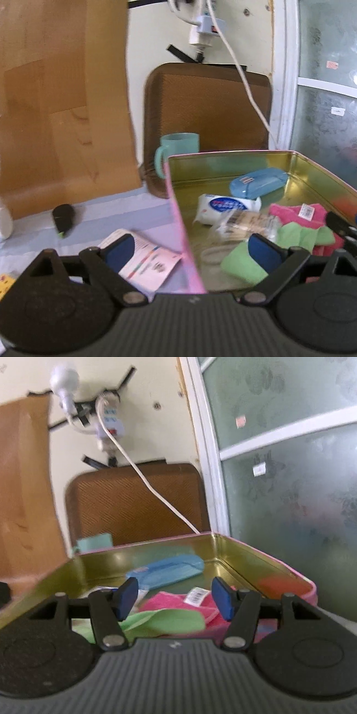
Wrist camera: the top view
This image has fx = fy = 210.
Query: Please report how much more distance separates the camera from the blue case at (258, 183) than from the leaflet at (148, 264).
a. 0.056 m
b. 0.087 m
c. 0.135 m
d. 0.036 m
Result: c. 0.135 m
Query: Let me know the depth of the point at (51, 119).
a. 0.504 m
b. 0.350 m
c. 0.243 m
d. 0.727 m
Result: b. 0.350 m
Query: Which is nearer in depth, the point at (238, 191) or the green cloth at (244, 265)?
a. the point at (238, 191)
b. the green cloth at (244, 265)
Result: b. the green cloth at (244, 265)
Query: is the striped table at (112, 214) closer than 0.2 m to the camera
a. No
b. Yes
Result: a. No
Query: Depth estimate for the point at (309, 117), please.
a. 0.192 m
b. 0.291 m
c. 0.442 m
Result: c. 0.442 m
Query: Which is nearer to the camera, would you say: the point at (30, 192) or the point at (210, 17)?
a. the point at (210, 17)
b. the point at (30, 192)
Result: a. the point at (210, 17)
